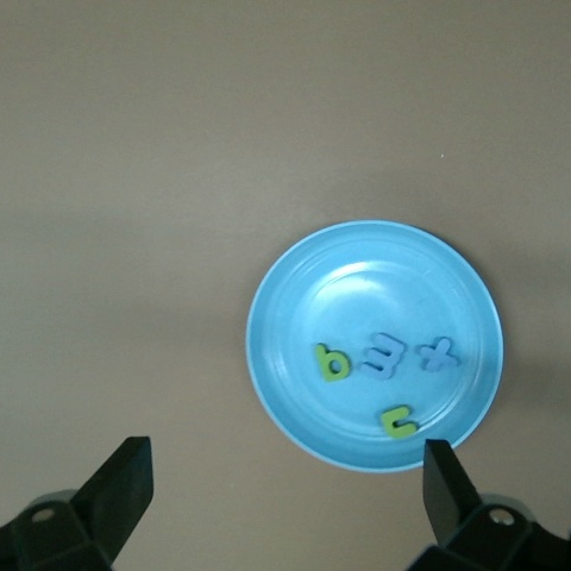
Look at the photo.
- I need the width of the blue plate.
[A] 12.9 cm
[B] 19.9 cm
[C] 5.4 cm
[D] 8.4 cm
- B
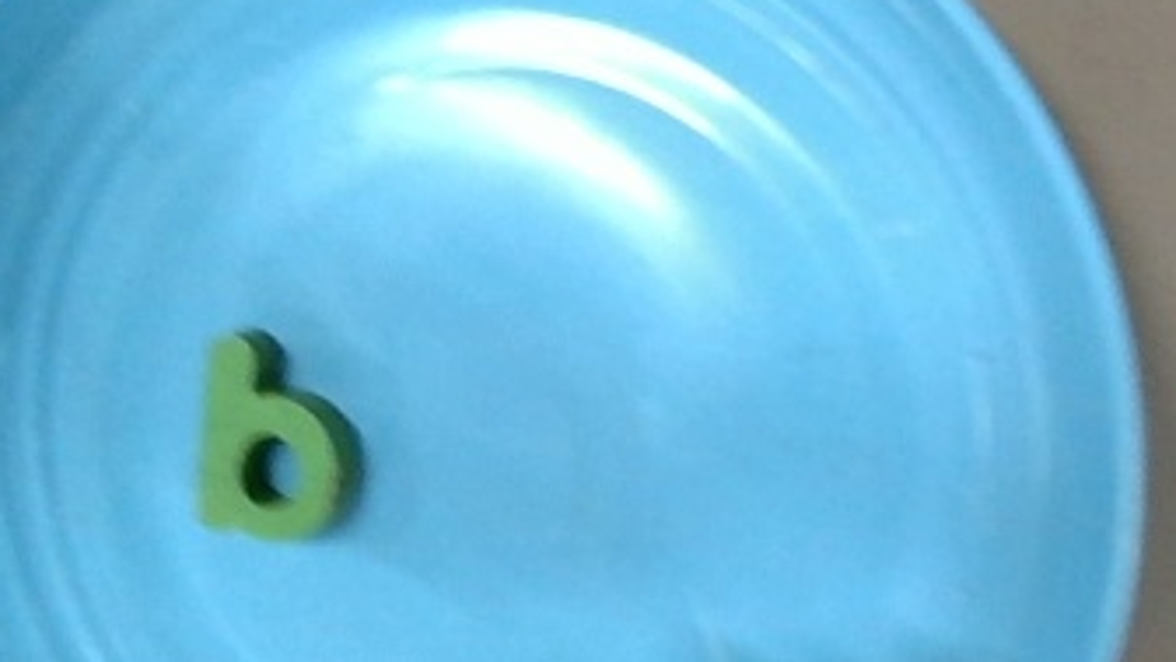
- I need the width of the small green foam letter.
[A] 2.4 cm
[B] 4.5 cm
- A
